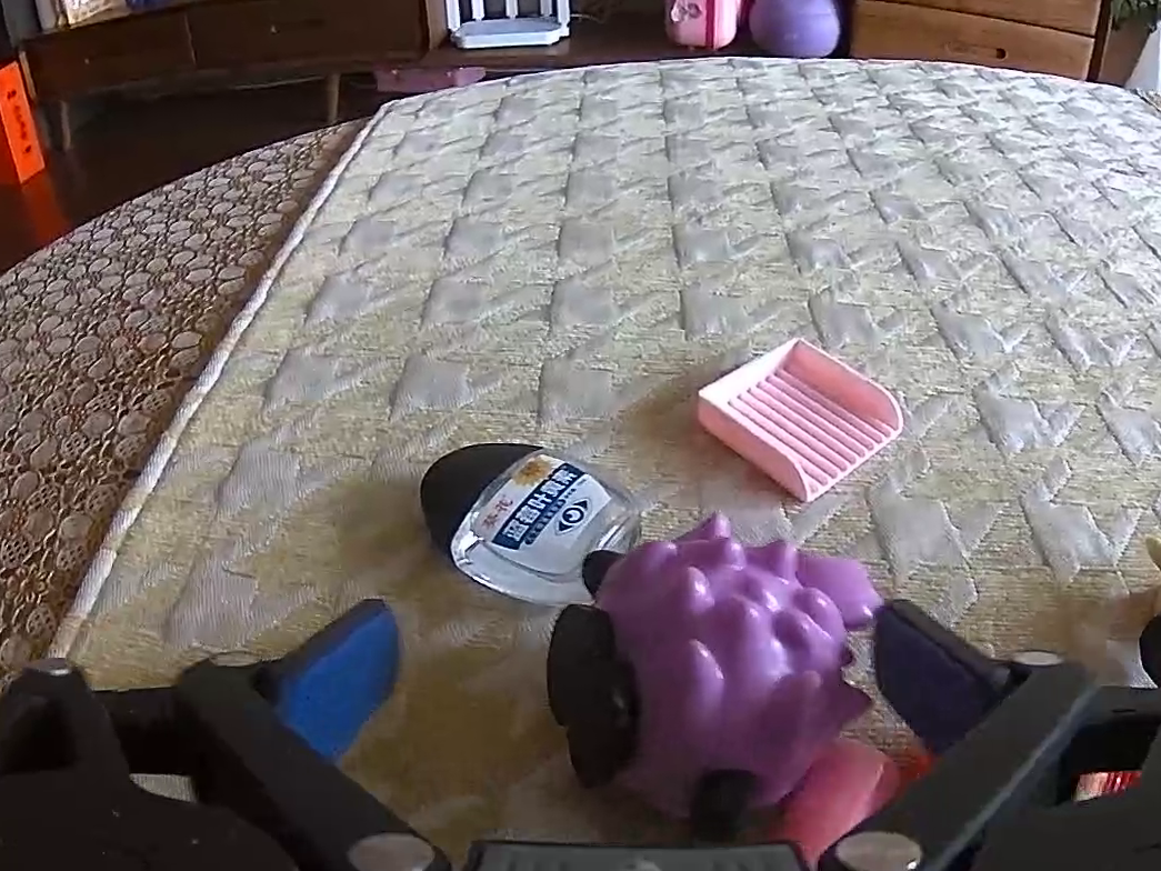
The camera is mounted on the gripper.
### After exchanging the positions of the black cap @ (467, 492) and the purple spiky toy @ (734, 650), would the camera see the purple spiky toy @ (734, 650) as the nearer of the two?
No

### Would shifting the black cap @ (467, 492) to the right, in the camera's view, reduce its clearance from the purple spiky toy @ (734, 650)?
Yes

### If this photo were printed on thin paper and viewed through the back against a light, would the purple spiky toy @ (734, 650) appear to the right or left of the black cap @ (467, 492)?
Left

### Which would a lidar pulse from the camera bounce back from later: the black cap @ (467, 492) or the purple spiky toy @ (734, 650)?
The black cap

